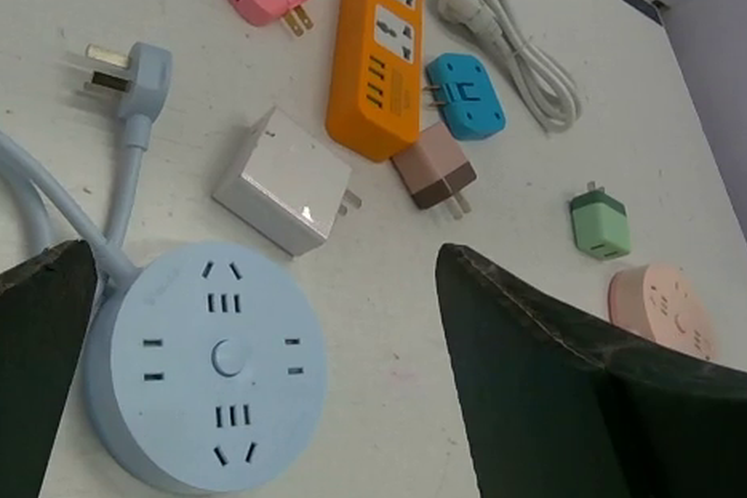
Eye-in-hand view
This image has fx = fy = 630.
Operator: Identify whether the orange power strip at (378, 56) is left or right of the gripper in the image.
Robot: right
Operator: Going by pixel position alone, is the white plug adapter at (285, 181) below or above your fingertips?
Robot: above
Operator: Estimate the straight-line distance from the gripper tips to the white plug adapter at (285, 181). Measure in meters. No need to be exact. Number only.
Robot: 0.16
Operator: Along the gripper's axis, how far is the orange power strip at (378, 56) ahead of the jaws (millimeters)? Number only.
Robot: 228
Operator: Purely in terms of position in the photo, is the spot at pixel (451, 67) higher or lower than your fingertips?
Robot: higher
